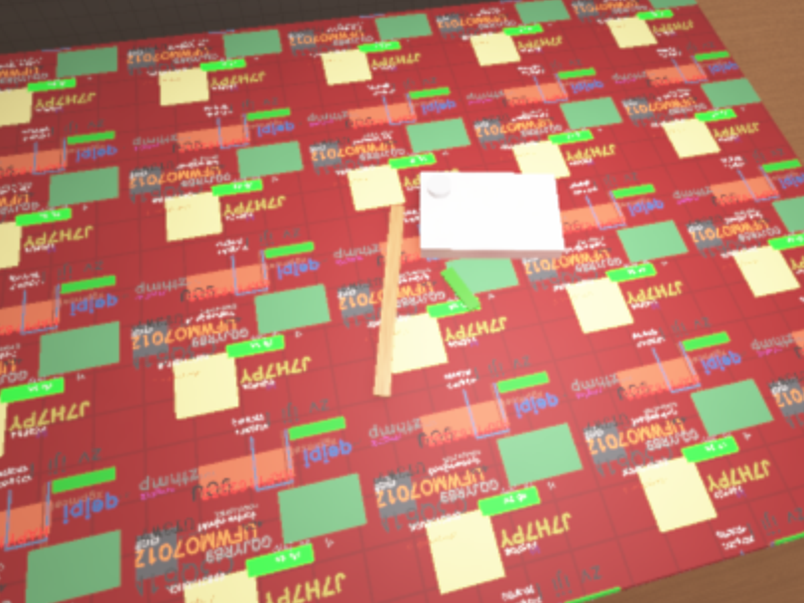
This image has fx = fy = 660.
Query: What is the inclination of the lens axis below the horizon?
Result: ~61°
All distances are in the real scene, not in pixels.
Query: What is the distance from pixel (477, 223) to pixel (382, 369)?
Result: ~0.216 m
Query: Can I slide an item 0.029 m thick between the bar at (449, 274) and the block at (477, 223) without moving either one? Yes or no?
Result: no
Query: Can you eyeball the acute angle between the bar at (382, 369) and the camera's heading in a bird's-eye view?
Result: ~4°
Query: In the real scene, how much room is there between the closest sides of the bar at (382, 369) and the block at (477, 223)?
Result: ~0.020 m
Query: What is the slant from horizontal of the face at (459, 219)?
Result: ~0°
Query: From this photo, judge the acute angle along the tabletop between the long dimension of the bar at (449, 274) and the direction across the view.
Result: ~58°
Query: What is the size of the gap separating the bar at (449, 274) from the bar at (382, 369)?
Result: ~0.049 m
